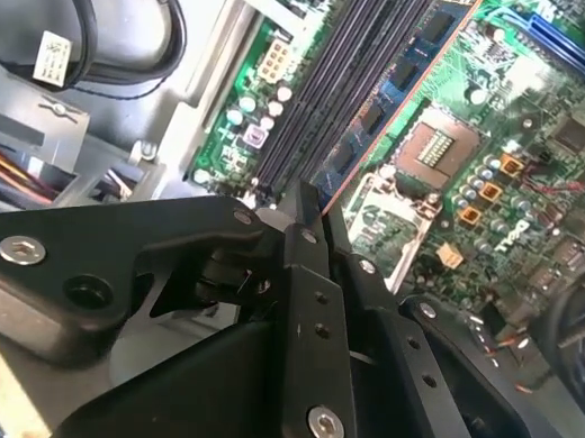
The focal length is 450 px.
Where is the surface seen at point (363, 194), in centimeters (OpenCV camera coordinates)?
(4.2, -1.4, 26.2)

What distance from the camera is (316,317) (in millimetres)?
85

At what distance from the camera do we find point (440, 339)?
10.3 cm

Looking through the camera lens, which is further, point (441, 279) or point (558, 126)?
point (441, 279)

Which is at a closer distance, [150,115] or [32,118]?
[32,118]

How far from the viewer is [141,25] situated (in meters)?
0.235

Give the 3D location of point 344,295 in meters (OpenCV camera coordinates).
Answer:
(0.013, 0.019, 0.111)

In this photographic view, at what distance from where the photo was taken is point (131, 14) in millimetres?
232

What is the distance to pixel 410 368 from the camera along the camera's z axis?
7.9 centimetres

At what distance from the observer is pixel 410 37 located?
223mm

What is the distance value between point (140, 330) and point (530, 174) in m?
0.252

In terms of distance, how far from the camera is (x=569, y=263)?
0.960ft

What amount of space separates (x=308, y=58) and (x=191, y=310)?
165 millimetres

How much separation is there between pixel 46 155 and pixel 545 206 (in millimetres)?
285

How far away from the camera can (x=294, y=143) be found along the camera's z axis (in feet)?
0.810

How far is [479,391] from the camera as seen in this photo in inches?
3.64

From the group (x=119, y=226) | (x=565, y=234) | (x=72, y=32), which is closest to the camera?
(x=119, y=226)

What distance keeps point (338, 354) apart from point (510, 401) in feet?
0.134

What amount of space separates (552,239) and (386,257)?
111 mm

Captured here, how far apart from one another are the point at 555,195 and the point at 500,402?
9.06 inches

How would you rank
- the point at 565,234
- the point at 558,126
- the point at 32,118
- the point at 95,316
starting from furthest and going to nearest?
the point at 565,234, the point at 558,126, the point at 32,118, the point at 95,316

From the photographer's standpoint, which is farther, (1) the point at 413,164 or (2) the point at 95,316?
(1) the point at 413,164

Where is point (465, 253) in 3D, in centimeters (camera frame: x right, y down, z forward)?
(11.3, 2.3, 29.0)
